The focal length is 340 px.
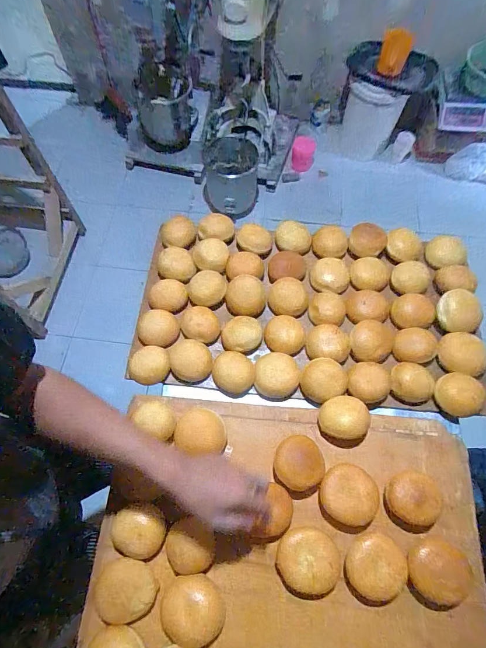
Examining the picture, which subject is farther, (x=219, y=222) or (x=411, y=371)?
(x=219, y=222)

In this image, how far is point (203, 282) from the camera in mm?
746

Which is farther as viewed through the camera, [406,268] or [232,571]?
[406,268]

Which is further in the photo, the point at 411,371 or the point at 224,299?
the point at 224,299

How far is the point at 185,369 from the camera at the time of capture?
66.7 centimetres

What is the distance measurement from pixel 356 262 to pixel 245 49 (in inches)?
52.89

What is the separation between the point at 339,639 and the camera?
450 millimetres

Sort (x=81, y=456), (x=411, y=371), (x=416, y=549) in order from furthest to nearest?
(x=411, y=371), (x=416, y=549), (x=81, y=456)

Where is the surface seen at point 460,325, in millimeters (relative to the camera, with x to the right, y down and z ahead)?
(439, 8, 699)

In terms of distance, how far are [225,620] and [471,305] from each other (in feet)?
2.398

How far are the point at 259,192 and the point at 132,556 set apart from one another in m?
1.913

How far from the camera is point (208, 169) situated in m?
1.872

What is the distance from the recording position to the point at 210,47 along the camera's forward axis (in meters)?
1.607

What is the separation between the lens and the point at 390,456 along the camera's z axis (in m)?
0.576

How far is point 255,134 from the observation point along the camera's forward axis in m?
2.042

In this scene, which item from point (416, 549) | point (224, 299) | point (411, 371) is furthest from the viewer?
point (224, 299)

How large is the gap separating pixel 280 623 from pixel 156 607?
0.193m

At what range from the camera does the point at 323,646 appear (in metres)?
0.443

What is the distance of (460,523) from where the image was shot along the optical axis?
1.687ft

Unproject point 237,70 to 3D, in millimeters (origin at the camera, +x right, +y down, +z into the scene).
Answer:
(-32, -1175, 1779)

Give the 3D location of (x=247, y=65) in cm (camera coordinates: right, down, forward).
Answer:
(1.7, -116.4, 173.1)

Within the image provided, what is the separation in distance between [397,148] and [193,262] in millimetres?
1858

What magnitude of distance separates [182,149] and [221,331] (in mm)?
1506
